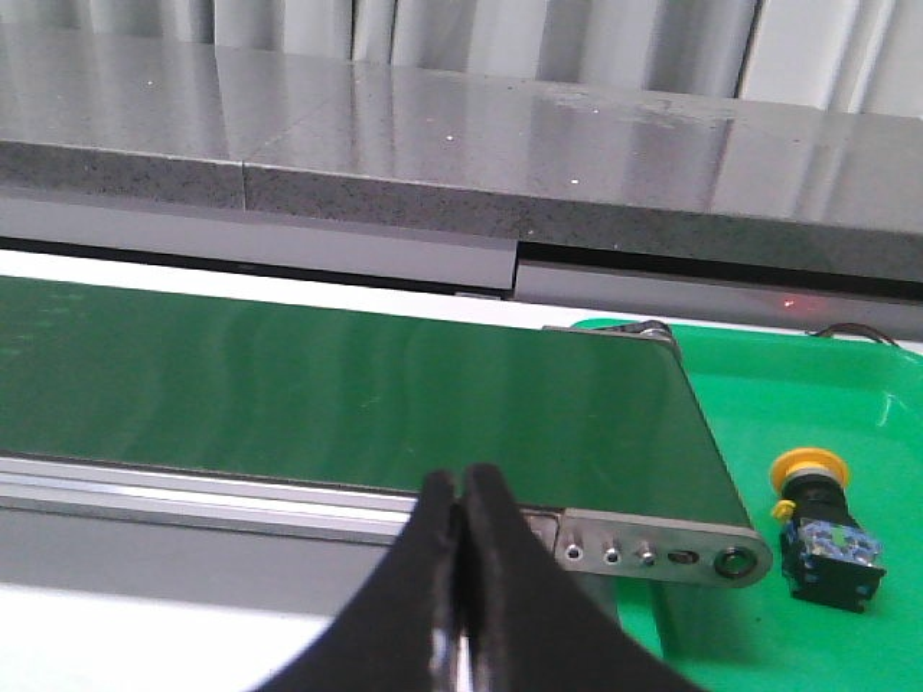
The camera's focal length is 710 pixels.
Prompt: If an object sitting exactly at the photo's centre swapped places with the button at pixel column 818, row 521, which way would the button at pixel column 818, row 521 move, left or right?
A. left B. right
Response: A.

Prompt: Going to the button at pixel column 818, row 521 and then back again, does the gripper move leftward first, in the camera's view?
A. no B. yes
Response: A.

